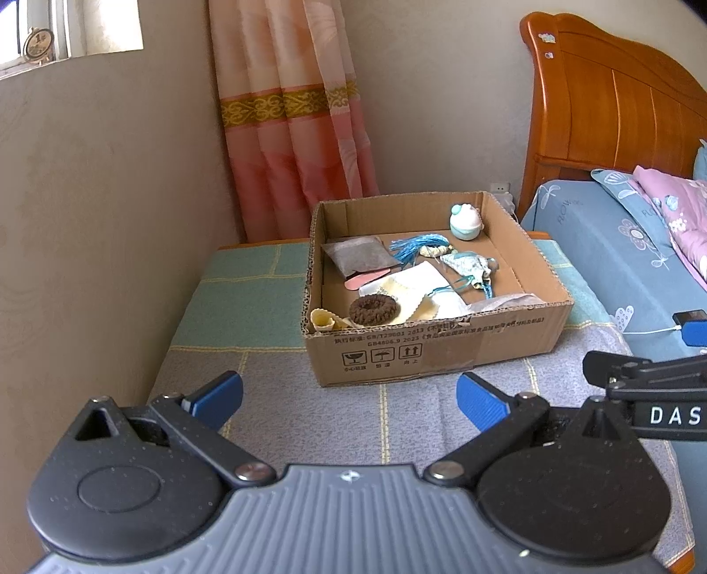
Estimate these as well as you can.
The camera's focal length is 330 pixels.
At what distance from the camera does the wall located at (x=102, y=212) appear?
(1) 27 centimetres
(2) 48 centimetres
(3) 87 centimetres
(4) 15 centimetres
1
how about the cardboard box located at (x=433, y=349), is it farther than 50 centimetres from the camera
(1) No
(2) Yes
1
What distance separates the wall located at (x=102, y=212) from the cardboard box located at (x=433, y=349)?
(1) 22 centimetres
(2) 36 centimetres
2
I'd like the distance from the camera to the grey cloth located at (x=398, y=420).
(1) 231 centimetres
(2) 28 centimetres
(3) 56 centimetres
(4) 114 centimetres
2
